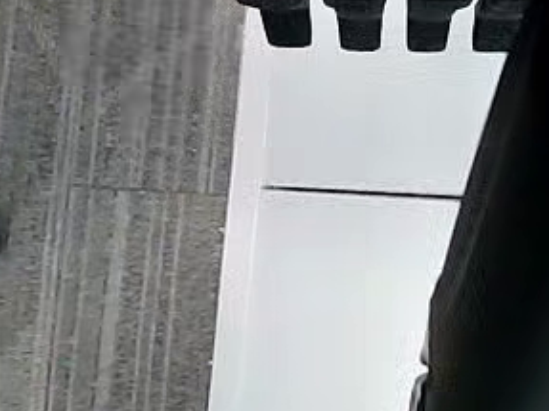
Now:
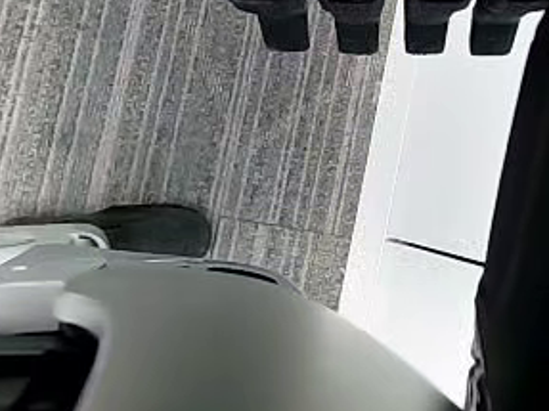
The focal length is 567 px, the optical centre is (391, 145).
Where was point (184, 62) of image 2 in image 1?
[3, 14]
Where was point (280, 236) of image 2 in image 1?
[145, 200]
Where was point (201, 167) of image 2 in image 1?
[39, 132]
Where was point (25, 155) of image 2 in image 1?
out of view
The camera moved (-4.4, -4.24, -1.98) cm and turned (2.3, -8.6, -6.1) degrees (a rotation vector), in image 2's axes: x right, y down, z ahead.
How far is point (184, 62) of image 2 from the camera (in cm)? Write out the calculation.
Same point in image 1: (3, 14)
Lens distortion: small
Without the rotation = (3, 14) rotated by (-2.3, 8.6, 6.1) degrees = (133, 15)
Disparity in x = 133 - 184 = -51 px
Pixels from centre = 133 - 391 = -258 px
Depth = (focal length · move right - pixels from centre · move ahead) / disparity = (567 · (-4.4) - (-258) · (-1.98)) / (-51) = (-2494.8 - 510.84) / (-51) = -3005.64 / (-51) = 58.9 cm
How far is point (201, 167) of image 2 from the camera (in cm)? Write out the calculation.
Same point in image 1: (39, 132)
Lens distortion: small
Without the rotation = (39, 132) rotated by (-2.3, 8.6, 6.1) degrees = (150, 125)
Disparity in x = 150 - 201 = -51 px
Pixels from centre = 150 - 391 = -241 px
Depth = (focal length · move right - pixels from centre · move ahead) / disparity = (567 · (-4.4) - (-241) · (-1.98)) / (-51) = (-2494.8 - 477.18) / (-51) = -2971.98 / (-51) = 58.3 cm
